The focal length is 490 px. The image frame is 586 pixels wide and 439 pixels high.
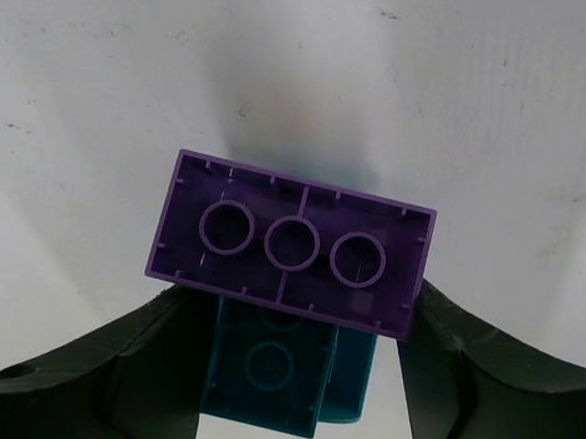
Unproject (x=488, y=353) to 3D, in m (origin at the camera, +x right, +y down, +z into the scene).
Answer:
(0.033, 0.023, 0.080)

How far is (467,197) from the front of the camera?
0.147m

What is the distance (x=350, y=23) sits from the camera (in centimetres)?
11.6

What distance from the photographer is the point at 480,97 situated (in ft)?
0.410

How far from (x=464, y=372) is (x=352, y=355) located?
76 millimetres

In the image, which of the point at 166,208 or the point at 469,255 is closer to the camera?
the point at 166,208

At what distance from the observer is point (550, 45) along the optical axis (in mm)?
114

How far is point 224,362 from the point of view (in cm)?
13.2

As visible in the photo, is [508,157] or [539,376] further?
[508,157]

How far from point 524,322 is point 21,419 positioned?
0.590 ft

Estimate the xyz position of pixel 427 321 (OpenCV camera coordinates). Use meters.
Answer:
(0.028, 0.021, 0.100)

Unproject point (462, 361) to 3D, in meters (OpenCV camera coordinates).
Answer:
(0.028, 0.023, 0.078)

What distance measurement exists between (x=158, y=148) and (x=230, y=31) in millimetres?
43

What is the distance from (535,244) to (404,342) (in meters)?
0.066

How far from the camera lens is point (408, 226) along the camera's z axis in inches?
4.68

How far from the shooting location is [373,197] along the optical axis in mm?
115

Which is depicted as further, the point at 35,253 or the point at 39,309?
the point at 39,309

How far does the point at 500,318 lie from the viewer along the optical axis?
0.610 ft

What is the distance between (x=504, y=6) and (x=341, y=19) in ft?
0.124

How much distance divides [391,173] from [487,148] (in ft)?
0.092

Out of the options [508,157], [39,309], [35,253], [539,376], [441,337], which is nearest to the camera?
[539,376]

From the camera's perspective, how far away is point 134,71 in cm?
12.9

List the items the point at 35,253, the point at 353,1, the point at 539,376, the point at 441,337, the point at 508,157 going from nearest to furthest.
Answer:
the point at 539,376 → the point at 441,337 → the point at 353,1 → the point at 508,157 → the point at 35,253
